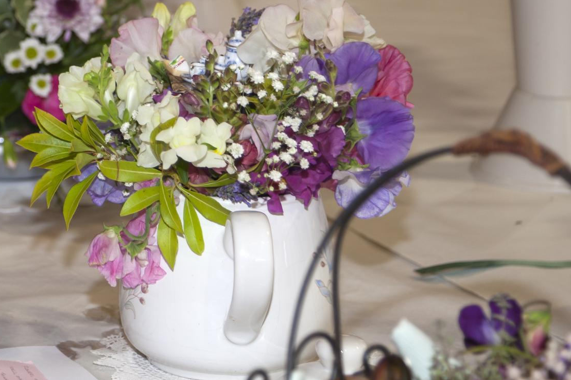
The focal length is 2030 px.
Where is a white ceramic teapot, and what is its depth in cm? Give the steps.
Pixel: (234, 296)
Opposite edges: (147, 355), (325, 229)
Apparent size = √((325 − 147)² + (355 − 229)²) = 218 px
Actual size ≈ 13.5 cm
Depth = focal length × actual size ÷ apparent size = 2030 × 13.5 ÷ 218 = 125.7 cm
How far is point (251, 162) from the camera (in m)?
1.241
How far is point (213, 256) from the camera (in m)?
1.248
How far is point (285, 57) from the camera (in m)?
1.242
